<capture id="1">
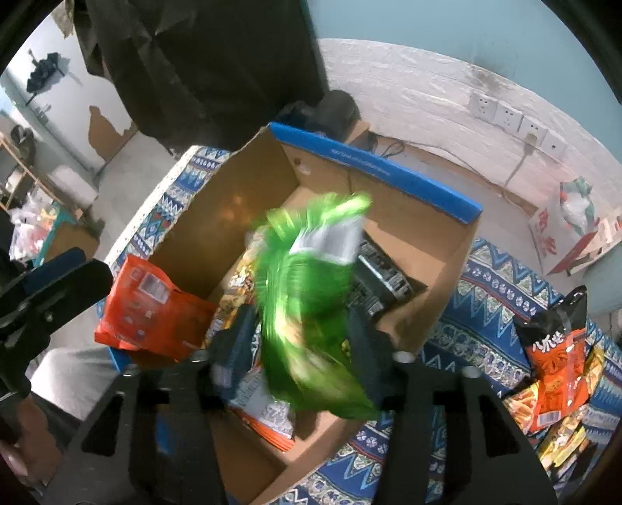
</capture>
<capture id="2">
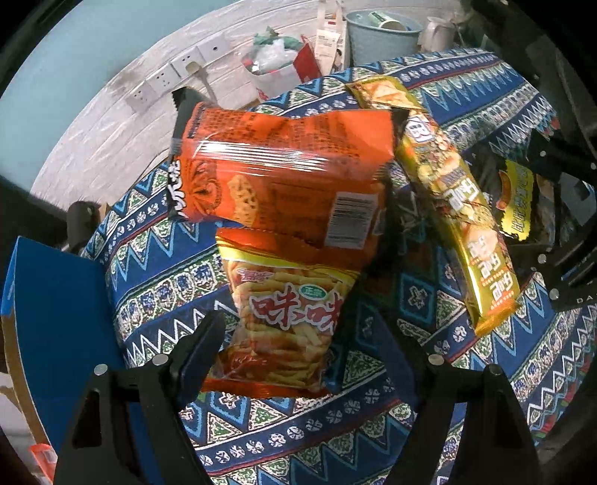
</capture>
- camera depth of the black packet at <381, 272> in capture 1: 8.2 inches
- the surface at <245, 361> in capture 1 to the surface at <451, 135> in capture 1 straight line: 33.0 inches
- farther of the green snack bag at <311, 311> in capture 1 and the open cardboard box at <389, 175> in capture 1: the open cardboard box
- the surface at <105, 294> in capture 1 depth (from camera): 3.3 inches
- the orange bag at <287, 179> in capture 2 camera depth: 3.9 inches
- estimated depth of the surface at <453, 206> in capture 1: 6.1 inches
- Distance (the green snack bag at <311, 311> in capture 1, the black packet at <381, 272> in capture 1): 4.7 inches
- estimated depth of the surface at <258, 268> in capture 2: 4.1 inches
